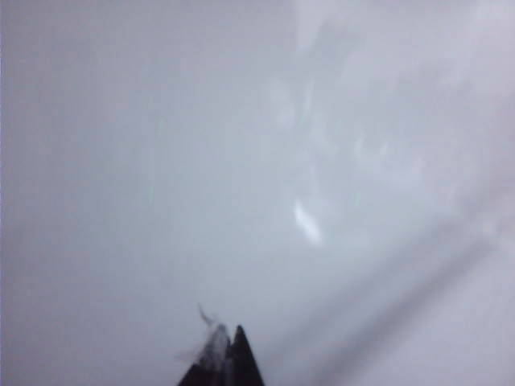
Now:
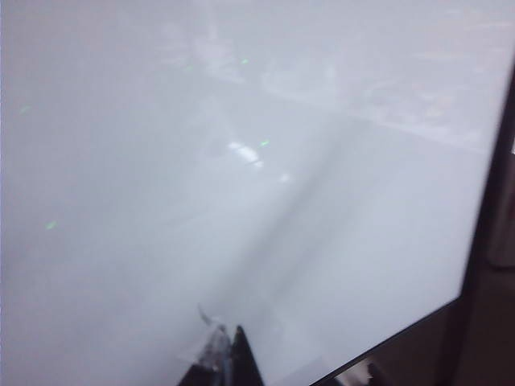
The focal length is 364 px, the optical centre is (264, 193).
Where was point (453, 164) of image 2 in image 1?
out of view
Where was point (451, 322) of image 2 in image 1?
out of view
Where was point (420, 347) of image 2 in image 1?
out of view
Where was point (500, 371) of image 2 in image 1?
out of view
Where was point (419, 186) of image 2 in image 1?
out of view
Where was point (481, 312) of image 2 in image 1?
out of view
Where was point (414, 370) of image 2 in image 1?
out of view
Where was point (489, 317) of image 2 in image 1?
out of view
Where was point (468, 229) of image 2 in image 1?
out of view
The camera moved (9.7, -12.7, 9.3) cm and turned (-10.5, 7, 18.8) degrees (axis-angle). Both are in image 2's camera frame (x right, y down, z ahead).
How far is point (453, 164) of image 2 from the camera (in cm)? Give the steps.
In image 1: out of view, so can't triangulate
Depth by eye: about 57.2 cm
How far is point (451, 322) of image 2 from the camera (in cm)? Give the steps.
In image 1: out of view, so can't triangulate
Depth by eye: about 83.1 cm
